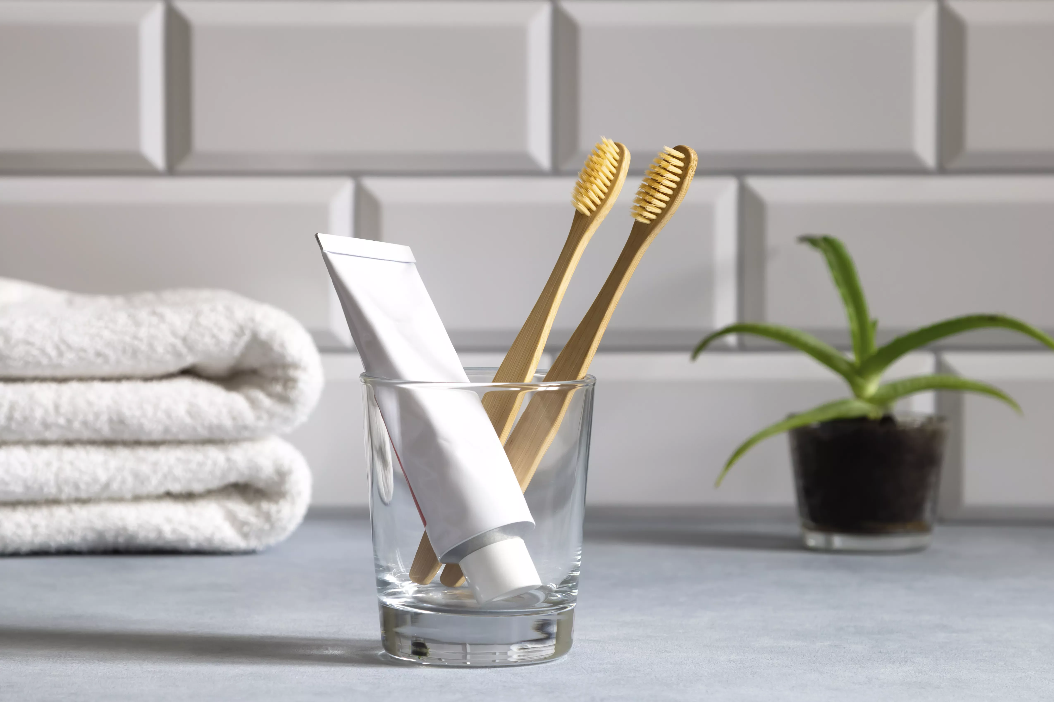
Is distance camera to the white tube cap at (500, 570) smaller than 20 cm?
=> no
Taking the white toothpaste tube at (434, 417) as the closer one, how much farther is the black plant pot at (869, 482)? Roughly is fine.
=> 25 cm
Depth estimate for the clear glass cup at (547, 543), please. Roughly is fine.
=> 50 cm
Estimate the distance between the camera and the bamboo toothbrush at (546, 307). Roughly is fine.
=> 51 cm
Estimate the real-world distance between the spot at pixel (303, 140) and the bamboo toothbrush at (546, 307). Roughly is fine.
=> 39 cm
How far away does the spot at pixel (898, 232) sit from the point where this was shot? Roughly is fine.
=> 86 cm
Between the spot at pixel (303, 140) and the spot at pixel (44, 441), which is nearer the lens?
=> the spot at pixel (44, 441)
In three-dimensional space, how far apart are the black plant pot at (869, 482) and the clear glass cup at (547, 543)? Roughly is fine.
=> 29 cm
